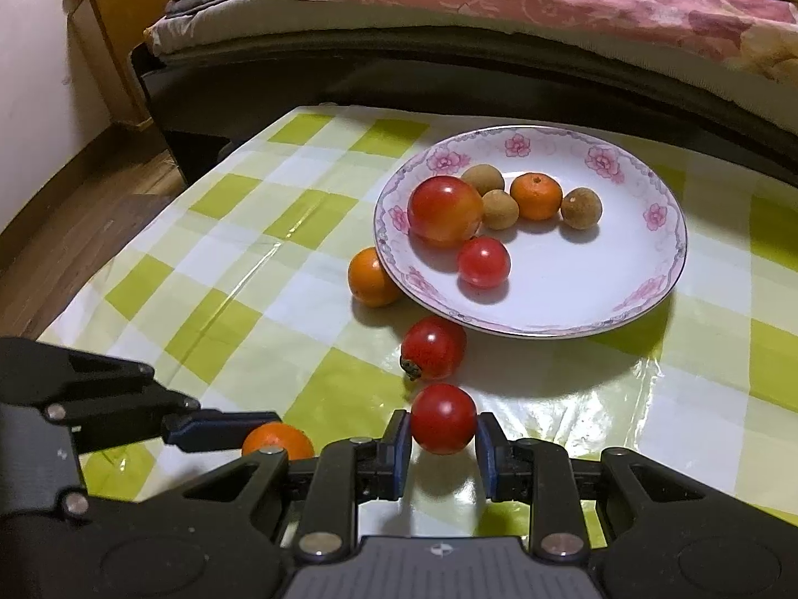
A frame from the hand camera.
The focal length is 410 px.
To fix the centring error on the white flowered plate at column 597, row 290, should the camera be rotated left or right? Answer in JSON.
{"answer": "right"}
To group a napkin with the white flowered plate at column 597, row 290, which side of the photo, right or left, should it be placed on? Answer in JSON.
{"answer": "right"}
